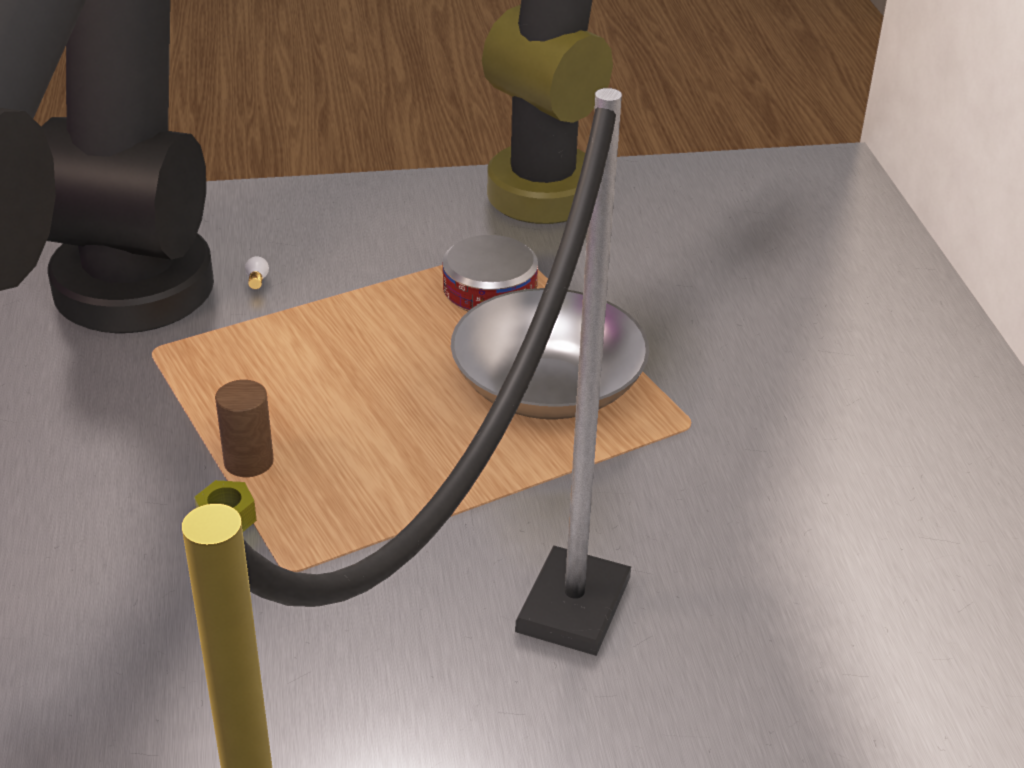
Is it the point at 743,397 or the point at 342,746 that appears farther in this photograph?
the point at 743,397

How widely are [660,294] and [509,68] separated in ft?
0.824

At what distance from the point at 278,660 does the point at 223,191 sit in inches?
24.42

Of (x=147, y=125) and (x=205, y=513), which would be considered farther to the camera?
(x=147, y=125)

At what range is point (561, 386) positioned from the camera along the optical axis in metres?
1.207

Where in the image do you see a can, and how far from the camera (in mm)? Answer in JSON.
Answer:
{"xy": [487, 269], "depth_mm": 1286}

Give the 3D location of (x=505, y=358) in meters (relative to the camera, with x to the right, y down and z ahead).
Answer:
(-0.005, -0.021, 1.232)

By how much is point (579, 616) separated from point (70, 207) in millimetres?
553

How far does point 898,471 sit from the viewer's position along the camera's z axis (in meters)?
1.141

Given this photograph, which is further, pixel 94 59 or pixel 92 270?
pixel 92 270

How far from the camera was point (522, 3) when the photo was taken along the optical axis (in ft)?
4.374

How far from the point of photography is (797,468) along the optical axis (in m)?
1.142

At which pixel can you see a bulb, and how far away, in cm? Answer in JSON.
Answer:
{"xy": [256, 271], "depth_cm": 131.3}

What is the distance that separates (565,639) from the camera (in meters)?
0.985

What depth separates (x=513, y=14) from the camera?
53.42 inches

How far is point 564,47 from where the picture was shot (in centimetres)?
131.3

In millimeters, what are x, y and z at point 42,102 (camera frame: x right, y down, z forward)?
(-1137, -682, 3545)

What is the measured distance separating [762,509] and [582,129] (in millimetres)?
2492

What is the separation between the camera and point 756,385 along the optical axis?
1.224 m
